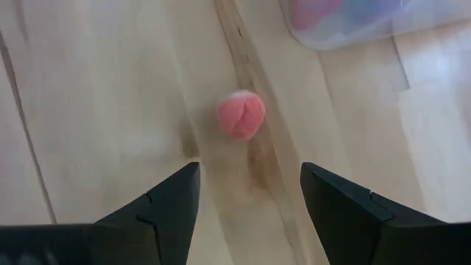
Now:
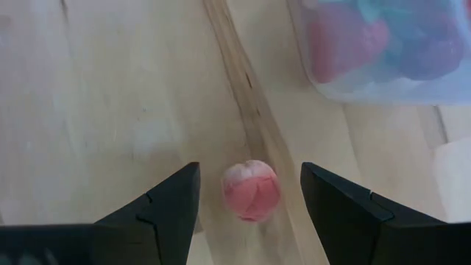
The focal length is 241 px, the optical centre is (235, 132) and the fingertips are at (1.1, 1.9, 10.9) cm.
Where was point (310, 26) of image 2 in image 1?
out of view
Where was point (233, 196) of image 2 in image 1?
[224, 114]
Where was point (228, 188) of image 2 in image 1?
[220, 109]
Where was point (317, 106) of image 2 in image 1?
[296, 51]
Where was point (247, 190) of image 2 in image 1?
[236, 108]
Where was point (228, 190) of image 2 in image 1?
[220, 110]
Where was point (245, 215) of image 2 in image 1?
[235, 130]
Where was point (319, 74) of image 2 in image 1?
[298, 22]
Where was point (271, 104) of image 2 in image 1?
[257, 49]
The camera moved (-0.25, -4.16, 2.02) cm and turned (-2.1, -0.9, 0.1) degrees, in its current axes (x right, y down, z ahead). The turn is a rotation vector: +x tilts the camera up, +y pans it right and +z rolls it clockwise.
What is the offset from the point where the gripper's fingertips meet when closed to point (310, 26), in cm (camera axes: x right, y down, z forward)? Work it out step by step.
Match in image 1: out of view, so can't triangulate
Depth ≈ 11.0 cm
Right of the camera = (x - centre x) × depth / focal length = (310 - 235) × 11.0 / 241 = 3.4 cm
Down from the camera = (y - centre y) × depth / focal length = (26 - 132) × 11.0 / 241 = -4.8 cm
Offset = (right, down, depth) - fingertips = (3.4, -4.8, 11.0) - (1.1, 1.9, 10.9) = (2.3, -6.7, 0.1) cm
If I closed now, would that point be between the fingertips? no
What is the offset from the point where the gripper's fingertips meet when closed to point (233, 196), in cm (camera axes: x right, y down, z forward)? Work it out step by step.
Match in image 1: (224, 114)
Lens distortion: small
With the camera's turn undone = (224, 114) rotated by (2.1, 0.9, -0.1) degrees = (228, 105)
Disparity in y = 105 - 196 = -91 px
Pixels from centre = 105 - 132 = -27 px
Depth = (focal length × move down - pixels from centre × move ahead) / disparity = (241 × (-4.16) - (-27) × 2.02) / (-91) = (-1002.56 - (-54.54)) / (-91) = -948.02 / (-91) = 10.4 cm
Right of the camera = (x - centre x) × depth / focal length = (233 - 235) × 10.4 / 241 = -0.1 cm
Down from the camera = (y - centre y) × depth / focal length = (196 - 132) × 10.4 / 241 = 2.8 cm
Offset = (right, down, depth) - fingertips = (-0.1, 2.8, 10.4) - (1.1, 1.9, 10.9) = (-1.2, 0.9, -0.5) cm
If I closed now, would that point be between the fingertips? yes
